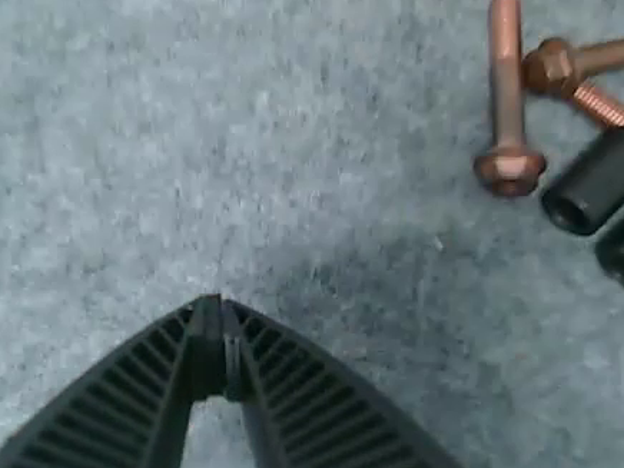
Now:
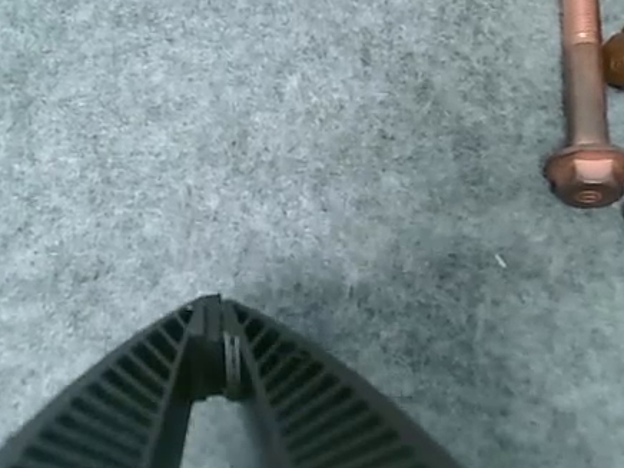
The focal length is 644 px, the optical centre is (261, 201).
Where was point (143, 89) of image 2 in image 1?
[136, 107]
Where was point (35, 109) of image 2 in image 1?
[43, 127]
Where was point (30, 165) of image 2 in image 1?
[42, 175]
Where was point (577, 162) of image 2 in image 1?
[497, 161]
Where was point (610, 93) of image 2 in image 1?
[529, 100]
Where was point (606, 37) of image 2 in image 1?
[524, 53]
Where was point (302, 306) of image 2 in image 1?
[275, 288]
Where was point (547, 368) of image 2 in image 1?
[477, 329]
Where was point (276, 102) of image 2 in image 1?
[250, 115]
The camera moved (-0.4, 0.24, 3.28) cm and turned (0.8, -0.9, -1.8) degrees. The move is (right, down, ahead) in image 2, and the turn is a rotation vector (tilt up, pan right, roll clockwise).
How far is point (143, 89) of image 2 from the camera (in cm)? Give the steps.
Same point in image 1: (136, 107)
Lens distortion: small
With the camera's turn undone = (136, 107) rotated by (-0.8, 0.9, 1.8) degrees = (150, 113)
Disparity in y = 113 - 89 = 24 px
Pixels from centre = 113 - 201 = -88 px
Depth = (focal length * move down - pixels from centre * move ahead) / disparity = (644 * 0.24 - (-88) * 3.28) / 24 = (154.56 - (-288.64)) / 24 = 443.2 / 24 = 18.5 cm
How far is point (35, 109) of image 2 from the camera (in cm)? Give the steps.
Same point in image 1: (43, 127)
Lens distortion: small
With the camera's turn undone = (43, 127) rotated by (-0.8, 0.9, 1.8) degrees = (57, 130)
Disparity in x = 57 - 35 = 22 px
Pixels from centre = 57 - 261 = -204 px
Depth = (focal length * move right - pixels from centre * move ahead) / disparity = (644 * (-0.4) - (-204) * 3.28) / 22 = (-257.6 - (-669.12)) / 22 = 411.52 / 22 = 18.7 cm
